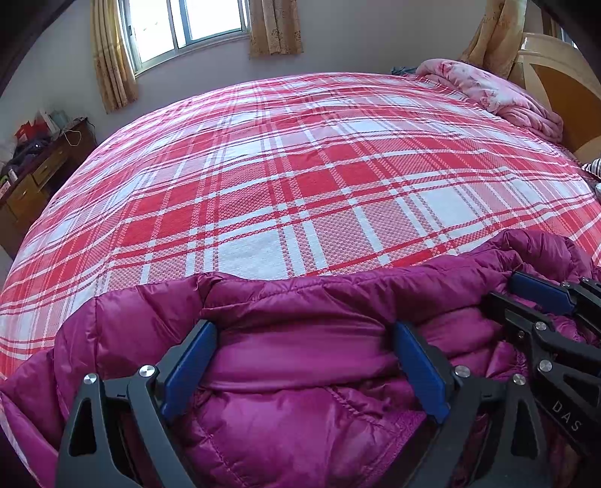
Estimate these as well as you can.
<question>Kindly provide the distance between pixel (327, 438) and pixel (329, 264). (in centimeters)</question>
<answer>9.4 centimeters</answer>
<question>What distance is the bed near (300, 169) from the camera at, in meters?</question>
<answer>0.201 meters</answer>
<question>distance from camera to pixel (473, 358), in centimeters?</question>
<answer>8.8 centimeters</answer>
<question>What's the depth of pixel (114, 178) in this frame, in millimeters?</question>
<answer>272 millimeters</answer>
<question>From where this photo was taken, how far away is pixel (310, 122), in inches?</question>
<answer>11.1 inches</answer>
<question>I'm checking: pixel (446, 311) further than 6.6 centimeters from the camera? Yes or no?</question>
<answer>Yes</answer>
